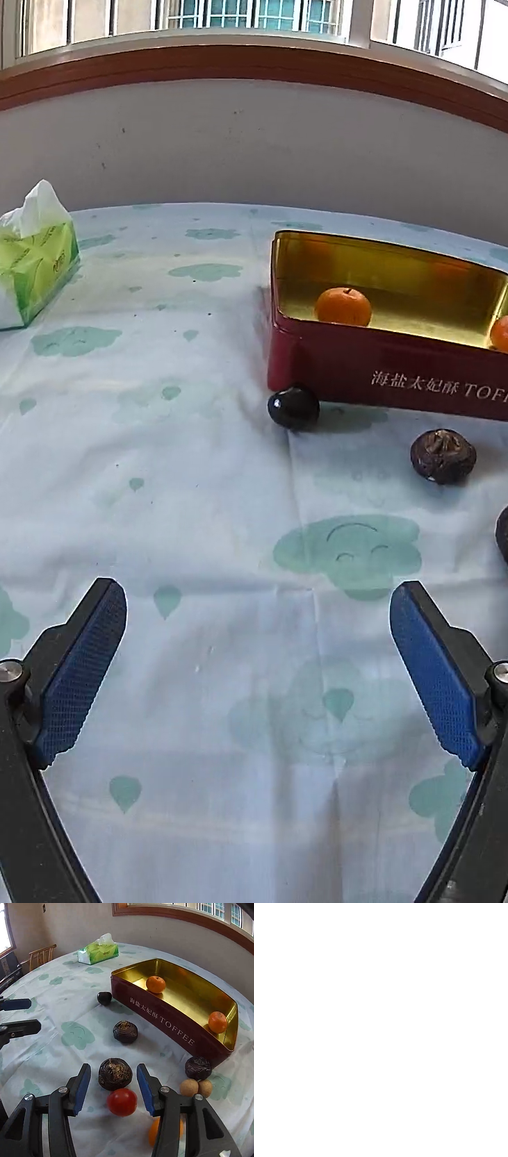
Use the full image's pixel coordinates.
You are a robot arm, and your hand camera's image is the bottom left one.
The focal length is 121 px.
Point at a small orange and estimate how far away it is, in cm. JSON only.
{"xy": [152, 1131], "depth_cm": 8.3}
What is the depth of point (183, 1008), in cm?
20.6
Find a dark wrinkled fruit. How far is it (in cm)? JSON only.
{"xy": [115, 1073], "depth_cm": 11.9}
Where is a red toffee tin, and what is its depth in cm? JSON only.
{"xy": [163, 1020], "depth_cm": 16.1}
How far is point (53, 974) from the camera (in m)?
0.35
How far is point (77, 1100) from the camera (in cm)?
7.0
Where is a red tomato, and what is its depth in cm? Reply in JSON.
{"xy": [122, 1102], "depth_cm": 10.0}
